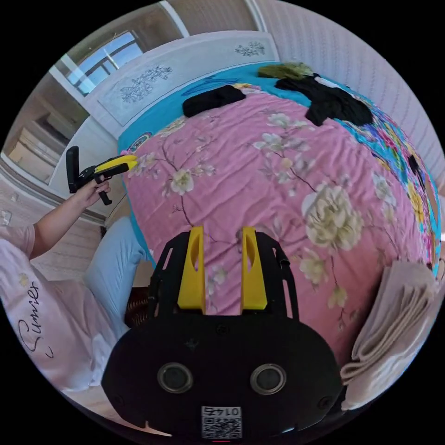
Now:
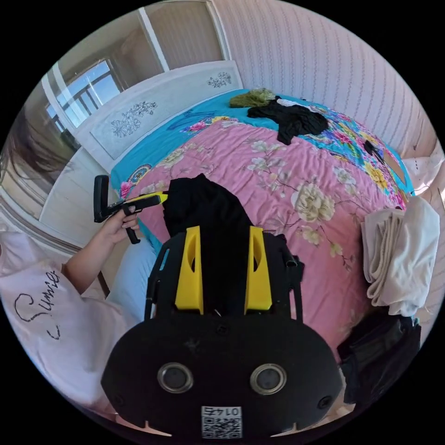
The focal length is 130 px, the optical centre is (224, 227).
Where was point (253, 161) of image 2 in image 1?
[264, 137]
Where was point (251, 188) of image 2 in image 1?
[249, 174]
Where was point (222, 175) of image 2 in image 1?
[217, 151]
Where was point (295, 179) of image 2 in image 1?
[317, 174]
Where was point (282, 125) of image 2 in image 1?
[315, 102]
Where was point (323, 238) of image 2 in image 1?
[329, 276]
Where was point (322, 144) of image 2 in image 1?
[363, 138]
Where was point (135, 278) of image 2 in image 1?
[110, 256]
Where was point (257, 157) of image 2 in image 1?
[271, 133]
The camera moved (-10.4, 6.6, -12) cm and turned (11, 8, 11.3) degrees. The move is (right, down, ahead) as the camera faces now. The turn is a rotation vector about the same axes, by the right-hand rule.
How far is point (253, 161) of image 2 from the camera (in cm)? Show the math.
In image 1: (264, 137)
Lens distortion: too large to triangulate
Estimated depth ≈ 51.7 cm
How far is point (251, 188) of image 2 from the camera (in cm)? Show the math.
In image 1: (249, 174)
Lens distortion: small
Without the rotation = (249, 174) rotated by (-11, -8, -11.3) degrees = (222, 200)
Parallax in x = 222 − 251 = -29 px
Pixels from centre = 222 − 224 = -2 px
Depth = (focal length × move right − pixels from centre × move ahead) ÷ parallax = (130 × (-10.4) − (-2) × (-12)) ÷ (-29) = (-1352 − 24) ÷ (-29) = -1376 ÷ (-29) = 47.4 cm
